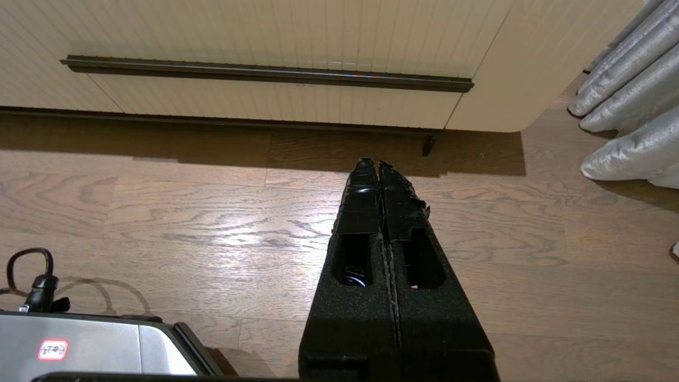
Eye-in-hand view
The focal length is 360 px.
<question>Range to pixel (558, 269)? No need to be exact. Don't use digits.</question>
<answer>sixty-nine centimetres</answer>
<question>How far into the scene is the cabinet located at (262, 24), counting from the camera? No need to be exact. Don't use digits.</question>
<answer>forty-five centimetres</answer>
